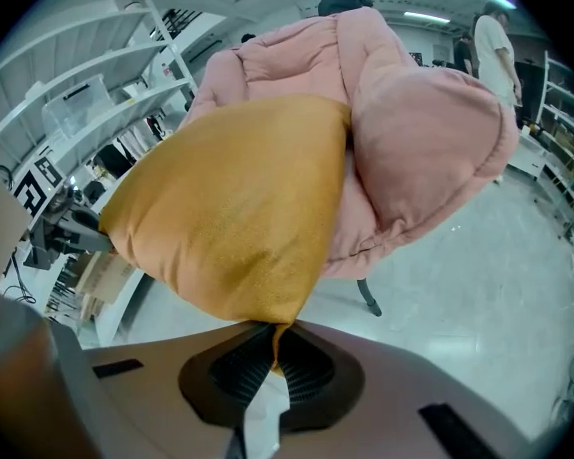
Report the depth value at the spot at (410, 211). Answer in a sentence.

By my estimate, the spot at (410, 211) is 11.2 cm from the camera.

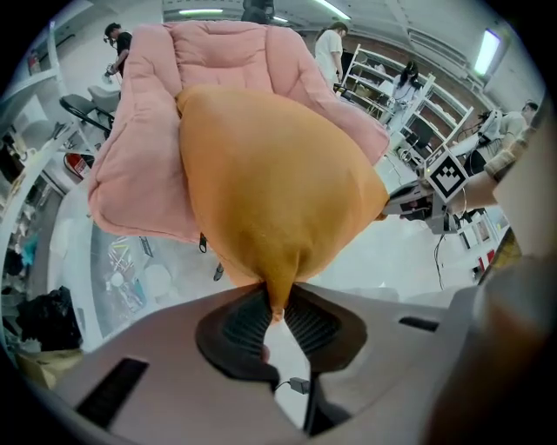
Report the depth value at the spot at (338, 275). Answer in a sentence.

By my estimate, the spot at (338, 275) is 64.7 cm from the camera.

